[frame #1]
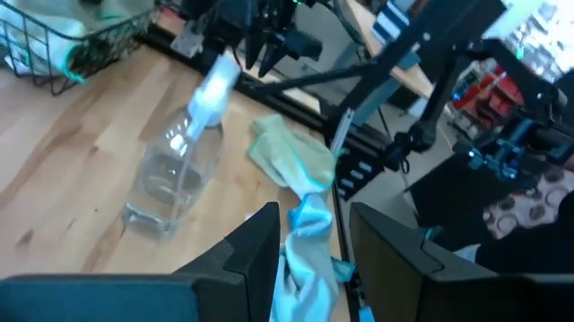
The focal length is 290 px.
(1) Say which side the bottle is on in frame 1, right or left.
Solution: Left.
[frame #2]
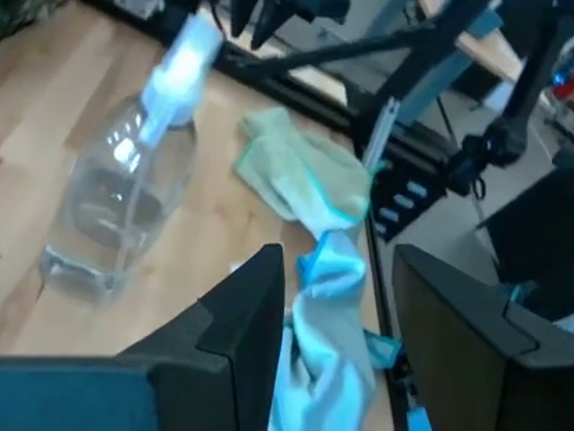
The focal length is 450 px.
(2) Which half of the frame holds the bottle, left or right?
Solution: Left.
